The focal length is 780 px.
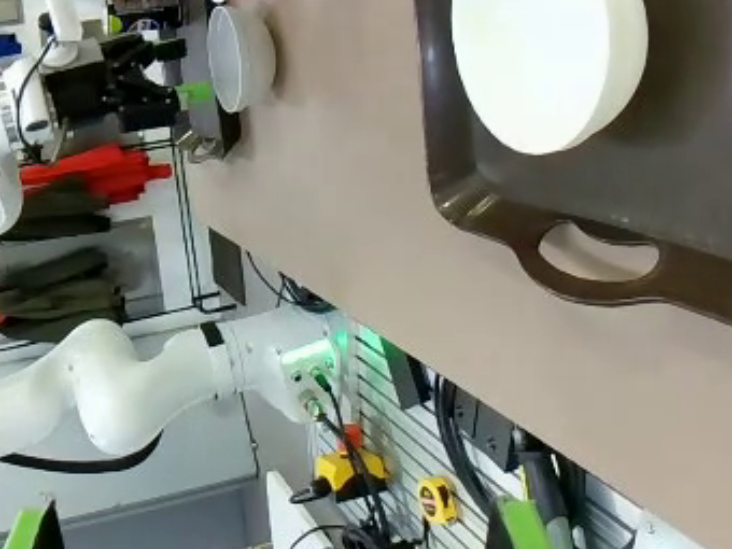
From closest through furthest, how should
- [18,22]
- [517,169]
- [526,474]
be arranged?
1. [517,169]
2. [526,474]
3. [18,22]

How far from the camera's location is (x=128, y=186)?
4136 mm

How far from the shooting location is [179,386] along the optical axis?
3.538 feet

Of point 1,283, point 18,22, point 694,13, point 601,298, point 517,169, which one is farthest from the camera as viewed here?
point 1,283

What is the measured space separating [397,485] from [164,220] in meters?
3.67

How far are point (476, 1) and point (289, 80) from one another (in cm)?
42.8

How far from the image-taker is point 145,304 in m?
4.56

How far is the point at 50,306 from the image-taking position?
4256mm

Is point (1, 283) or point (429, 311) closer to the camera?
point (429, 311)

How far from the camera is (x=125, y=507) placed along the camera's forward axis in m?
4.88

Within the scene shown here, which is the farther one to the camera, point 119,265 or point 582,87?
point 119,265

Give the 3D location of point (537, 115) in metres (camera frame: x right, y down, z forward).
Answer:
(0.078, -0.072, 0.343)

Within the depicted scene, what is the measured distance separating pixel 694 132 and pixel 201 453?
199.87 inches

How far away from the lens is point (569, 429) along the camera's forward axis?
458 millimetres

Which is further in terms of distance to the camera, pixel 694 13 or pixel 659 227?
pixel 659 227

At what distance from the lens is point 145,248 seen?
4455mm

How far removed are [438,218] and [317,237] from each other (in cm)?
23.8

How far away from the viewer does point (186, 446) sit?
5033mm

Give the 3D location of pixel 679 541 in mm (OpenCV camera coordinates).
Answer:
(253, 206, 563)

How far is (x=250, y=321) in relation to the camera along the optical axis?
1.15 meters

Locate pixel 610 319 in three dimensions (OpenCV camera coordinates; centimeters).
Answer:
(13.2, 2.3, 40.9)

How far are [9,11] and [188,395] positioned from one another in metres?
3.37

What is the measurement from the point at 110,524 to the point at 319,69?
4.82 m
